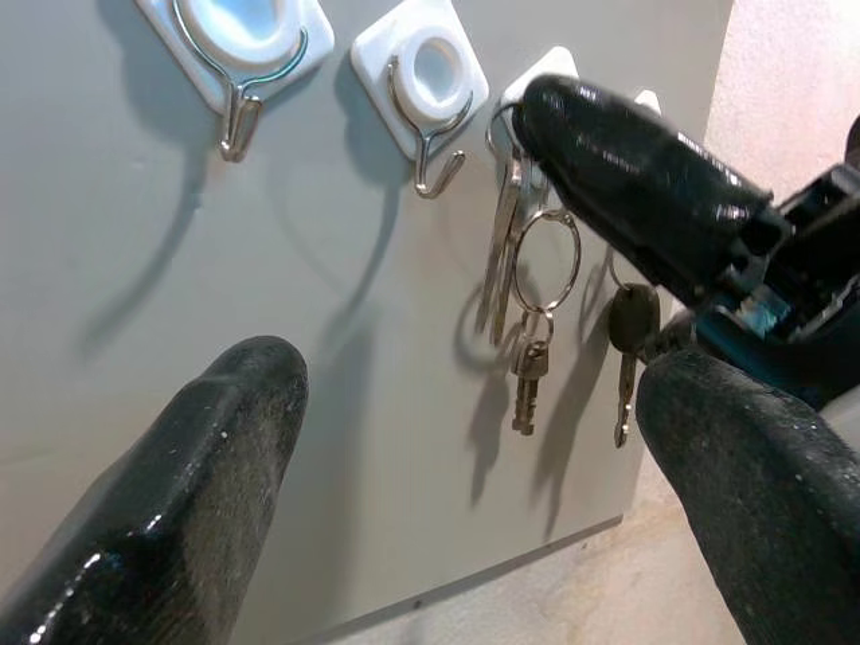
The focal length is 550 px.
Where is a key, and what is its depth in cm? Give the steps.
Pixel: (530, 366)
Edge pixels: (517, 430), (535, 341)
Size in pixels = √((535 − 517)² + (430 − 341)²) = 91 px
Physical size ≈ 3.9 cm
Distance = focal length × physical size ÷ size in pixels = 550 × 3.9 ÷ 91 = 23.6 cm
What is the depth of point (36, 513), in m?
0.137
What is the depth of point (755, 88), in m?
0.313
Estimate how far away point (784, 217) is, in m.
0.134
